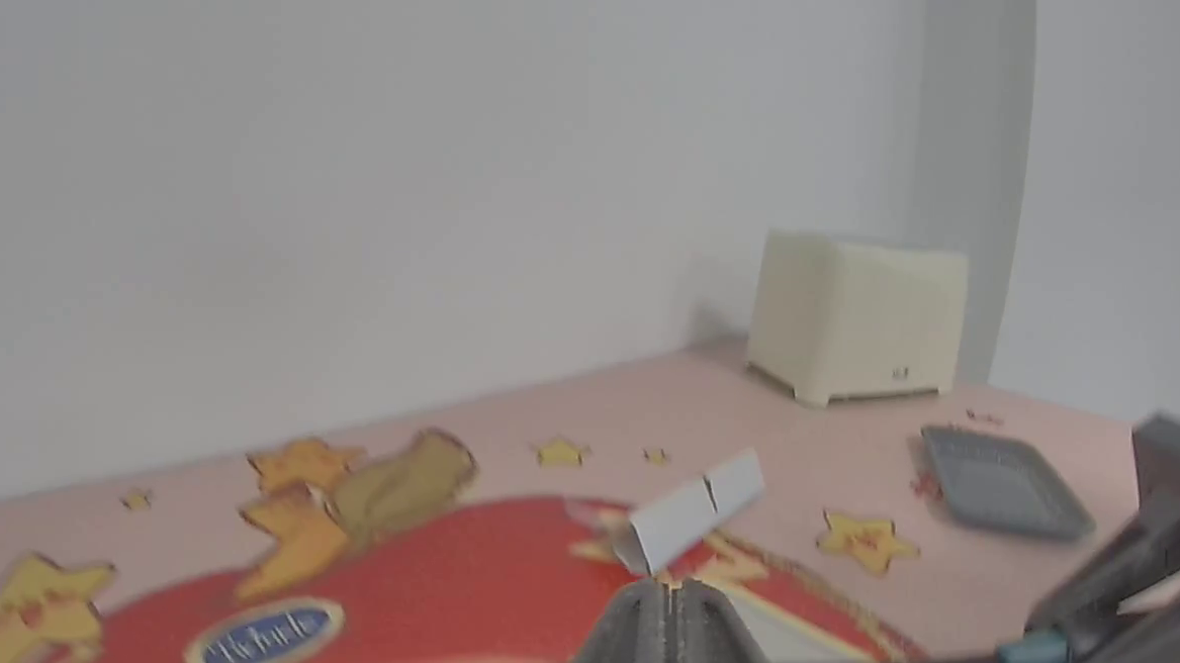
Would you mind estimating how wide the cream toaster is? ~15.6 centimetres
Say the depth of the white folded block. ~27.0 centimetres
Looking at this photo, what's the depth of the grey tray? ~36.5 centimetres
